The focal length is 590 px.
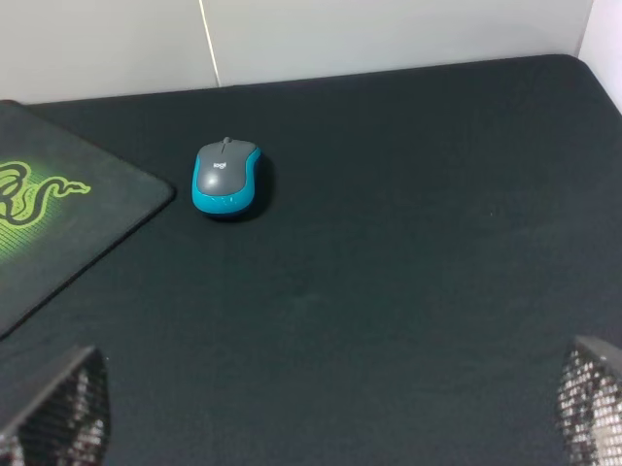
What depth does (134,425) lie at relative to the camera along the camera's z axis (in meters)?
0.385

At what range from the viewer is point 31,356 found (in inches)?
16.84

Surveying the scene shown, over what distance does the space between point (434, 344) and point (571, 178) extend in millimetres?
211

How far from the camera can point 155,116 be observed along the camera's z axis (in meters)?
0.621

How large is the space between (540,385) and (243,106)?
1.306 feet

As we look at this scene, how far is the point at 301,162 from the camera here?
0.553 m

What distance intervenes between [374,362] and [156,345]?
0.156 metres

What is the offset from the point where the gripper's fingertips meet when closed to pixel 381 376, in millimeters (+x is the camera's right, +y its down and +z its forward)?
(43, 64, 274)

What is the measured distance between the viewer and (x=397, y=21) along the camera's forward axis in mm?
605

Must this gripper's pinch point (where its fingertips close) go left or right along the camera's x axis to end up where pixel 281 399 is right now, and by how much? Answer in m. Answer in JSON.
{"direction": "left", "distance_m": 0.023}

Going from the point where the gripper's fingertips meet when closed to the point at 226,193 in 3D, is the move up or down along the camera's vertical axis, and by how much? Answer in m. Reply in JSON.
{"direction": "up", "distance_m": 0.064}

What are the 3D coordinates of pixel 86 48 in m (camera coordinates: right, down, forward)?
(-0.232, -0.191, 0.612)

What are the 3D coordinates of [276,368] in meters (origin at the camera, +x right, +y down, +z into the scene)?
(-0.025, 0.092, 0.404)

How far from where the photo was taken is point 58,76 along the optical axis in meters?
0.636

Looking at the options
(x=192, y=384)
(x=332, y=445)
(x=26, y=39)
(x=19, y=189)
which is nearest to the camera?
(x=332, y=445)

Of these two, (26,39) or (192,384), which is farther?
(26,39)

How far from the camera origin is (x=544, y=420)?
0.366m

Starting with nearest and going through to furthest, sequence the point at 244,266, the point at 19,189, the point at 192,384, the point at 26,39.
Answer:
1. the point at 192,384
2. the point at 244,266
3. the point at 19,189
4. the point at 26,39

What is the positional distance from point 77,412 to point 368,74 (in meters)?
0.580

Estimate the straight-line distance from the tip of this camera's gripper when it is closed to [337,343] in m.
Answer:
0.298

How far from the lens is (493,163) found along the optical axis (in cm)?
53.0

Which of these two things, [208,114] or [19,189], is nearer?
[19,189]

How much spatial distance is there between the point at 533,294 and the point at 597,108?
247 mm

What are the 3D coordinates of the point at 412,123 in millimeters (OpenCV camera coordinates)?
(97, -108, 580)

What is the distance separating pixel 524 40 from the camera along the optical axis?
62.9cm

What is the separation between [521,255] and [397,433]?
0.575 feet

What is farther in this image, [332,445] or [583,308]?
[583,308]
